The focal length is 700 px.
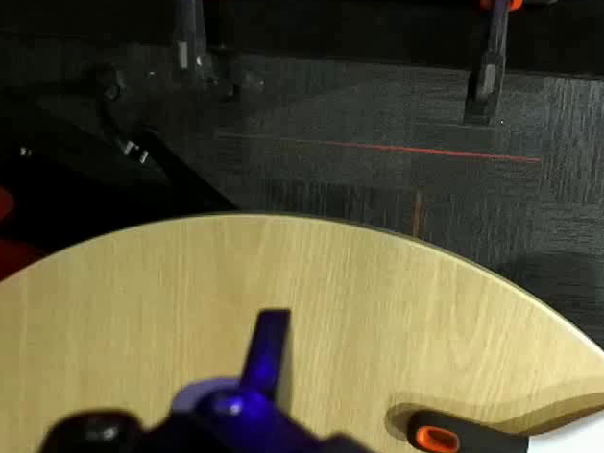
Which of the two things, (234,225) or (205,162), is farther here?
(205,162)

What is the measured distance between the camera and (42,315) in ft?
2.125

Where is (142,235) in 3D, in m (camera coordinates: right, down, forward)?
(-0.138, 0.009, 0.623)

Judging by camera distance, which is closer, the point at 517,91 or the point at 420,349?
the point at 420,349

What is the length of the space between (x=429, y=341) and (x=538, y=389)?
0.102 m

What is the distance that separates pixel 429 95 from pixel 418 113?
4.0 cm

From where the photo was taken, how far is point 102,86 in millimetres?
1447

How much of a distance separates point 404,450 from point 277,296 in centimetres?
17.9

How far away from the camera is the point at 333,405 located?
62.0 centimetres

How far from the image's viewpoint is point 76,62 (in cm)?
145.3

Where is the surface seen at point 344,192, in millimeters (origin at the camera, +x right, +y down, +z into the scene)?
(85, -66, 1388)

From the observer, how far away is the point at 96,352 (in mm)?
646

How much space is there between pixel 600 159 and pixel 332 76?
53.3 centimetres

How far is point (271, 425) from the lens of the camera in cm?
11.0

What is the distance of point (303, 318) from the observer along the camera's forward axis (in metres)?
0.613

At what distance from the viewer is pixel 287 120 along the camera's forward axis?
4.558ft

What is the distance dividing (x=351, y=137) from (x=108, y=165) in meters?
0.465

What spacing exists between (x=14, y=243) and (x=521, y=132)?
89.9cm

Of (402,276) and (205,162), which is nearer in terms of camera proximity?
(402,276)

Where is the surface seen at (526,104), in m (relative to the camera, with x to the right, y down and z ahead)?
(0.424, -0.230, 1.314)

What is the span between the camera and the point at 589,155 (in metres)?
1.306
